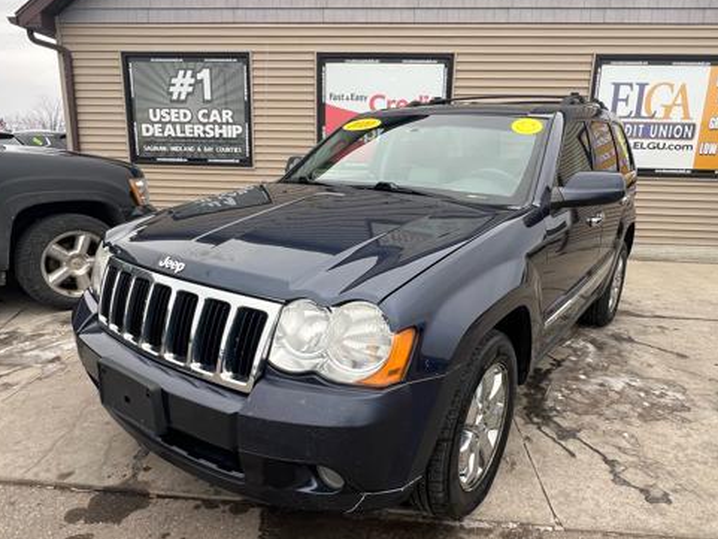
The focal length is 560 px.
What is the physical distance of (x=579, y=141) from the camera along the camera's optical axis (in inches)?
132

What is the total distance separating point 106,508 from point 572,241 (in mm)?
2558

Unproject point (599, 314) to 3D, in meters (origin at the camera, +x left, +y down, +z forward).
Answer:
(-1.99, 0.37, 4.59)

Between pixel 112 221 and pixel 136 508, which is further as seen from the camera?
pixel 112 221

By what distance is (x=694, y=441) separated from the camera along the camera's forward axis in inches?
114

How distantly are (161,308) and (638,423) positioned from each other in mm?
2614

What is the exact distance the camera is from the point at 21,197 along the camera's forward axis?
4344mm

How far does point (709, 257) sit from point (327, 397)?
26.1ft

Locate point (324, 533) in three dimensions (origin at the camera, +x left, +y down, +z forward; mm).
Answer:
(134, 1041, 2158)

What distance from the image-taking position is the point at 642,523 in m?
2.25

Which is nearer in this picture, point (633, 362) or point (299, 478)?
point (299, 478)

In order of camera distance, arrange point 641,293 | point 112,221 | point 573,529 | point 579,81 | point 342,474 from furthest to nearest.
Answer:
point 579,81 → point 641,293 → point 112,221 → point 573,529 → point 342,474

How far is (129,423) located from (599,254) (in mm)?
3052

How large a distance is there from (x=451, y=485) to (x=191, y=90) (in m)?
7.40

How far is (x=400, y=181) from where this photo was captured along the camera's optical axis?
2973 millimetres

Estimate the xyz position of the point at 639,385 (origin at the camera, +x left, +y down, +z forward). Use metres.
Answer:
(-1.82, 0.76, 3.57)

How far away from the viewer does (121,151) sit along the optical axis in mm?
8310

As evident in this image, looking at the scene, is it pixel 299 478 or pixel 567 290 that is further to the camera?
pixel 567 290

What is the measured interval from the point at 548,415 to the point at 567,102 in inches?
76.3

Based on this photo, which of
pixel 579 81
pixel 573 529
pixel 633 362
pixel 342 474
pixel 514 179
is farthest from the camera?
pixel 579 81

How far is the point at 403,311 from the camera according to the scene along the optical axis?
1700 millimetres

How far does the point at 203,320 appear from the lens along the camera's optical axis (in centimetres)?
187

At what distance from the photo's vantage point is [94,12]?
25.9 feet
